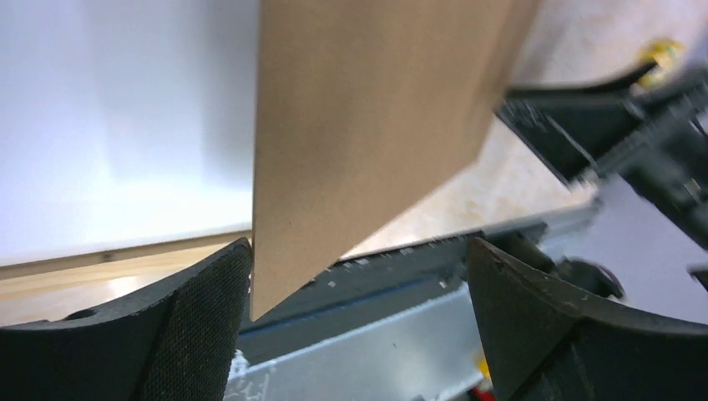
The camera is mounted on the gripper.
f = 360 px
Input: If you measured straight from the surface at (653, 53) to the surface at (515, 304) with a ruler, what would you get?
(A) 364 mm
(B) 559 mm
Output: (B) 559 mm
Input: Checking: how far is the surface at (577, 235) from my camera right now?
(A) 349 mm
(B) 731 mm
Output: (B) 731 mm
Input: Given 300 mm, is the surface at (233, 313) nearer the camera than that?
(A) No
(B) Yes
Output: (B) Yes
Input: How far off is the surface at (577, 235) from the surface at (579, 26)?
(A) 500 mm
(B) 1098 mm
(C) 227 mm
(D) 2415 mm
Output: (A) 500 mm
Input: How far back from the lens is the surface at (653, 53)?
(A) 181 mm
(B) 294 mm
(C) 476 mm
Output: (C) 476 mm
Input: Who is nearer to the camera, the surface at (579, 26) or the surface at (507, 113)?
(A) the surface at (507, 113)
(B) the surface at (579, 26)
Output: (A) the surface at (507, 113)
